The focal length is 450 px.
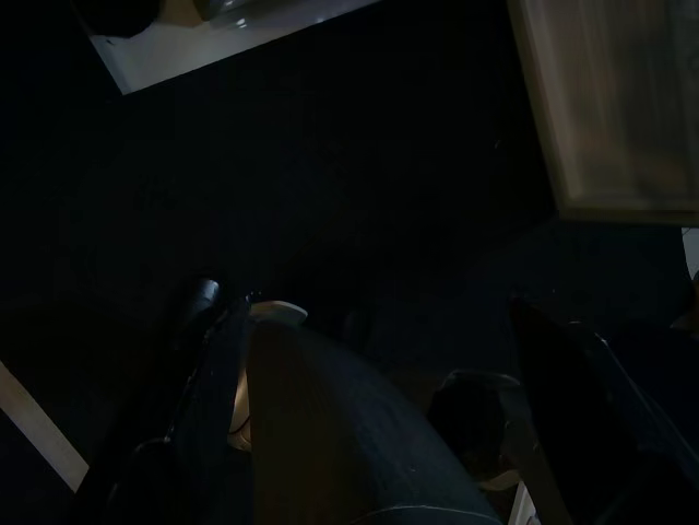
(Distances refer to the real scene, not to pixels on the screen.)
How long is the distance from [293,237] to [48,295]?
11.93 inches

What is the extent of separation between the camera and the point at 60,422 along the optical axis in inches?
21.26

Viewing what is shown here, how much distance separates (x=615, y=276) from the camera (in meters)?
0.906

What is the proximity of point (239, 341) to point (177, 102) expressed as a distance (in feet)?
1.745

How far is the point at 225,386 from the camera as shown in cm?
8.4

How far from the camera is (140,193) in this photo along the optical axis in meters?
0.539

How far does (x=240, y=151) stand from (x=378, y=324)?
0.325 m

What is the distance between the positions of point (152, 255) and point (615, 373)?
0.563 metres

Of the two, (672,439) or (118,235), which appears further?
(118,235)

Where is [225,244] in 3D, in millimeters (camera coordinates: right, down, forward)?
(-169, -22, 585)

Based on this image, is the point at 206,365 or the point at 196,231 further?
the point at 196,231

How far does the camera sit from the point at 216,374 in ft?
0.260

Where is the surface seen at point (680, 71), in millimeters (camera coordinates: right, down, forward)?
(571, -330, 765)

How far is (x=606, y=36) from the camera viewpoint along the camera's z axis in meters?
0.676

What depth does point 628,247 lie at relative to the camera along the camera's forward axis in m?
0.907

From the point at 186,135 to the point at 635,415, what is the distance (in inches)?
22.53

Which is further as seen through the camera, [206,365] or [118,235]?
[118,235]

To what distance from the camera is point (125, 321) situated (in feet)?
1.821

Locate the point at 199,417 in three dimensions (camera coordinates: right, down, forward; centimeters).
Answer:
(-2.5, 2.5, 7.2)

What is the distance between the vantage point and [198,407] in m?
0.071

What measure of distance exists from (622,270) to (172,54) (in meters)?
0.903
